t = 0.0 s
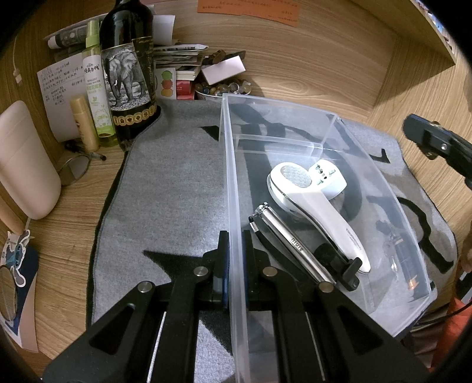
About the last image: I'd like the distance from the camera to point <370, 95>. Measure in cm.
37.8 centimeters, roughly.
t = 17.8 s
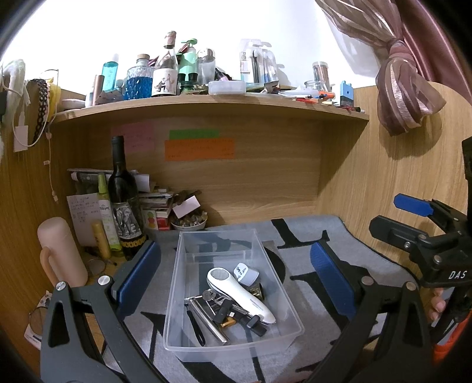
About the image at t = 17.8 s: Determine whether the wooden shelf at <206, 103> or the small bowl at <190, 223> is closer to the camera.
The wooden shelf is the nearer one.
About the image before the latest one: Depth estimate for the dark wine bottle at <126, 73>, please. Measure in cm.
Depth: 14.9 centimeters.
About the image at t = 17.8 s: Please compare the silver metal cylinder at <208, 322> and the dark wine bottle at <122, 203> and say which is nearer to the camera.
The silver metal cylinder is closer.
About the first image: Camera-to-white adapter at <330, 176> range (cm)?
Roughly 18.0 centimeters.
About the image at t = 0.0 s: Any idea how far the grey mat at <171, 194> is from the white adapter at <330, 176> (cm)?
About 17.5 centimeters, straight-line.
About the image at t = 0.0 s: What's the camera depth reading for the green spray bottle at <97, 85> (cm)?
16.6 centimeters.
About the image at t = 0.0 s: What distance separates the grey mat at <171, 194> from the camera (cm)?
I'd estimate 18.7 centimeters.
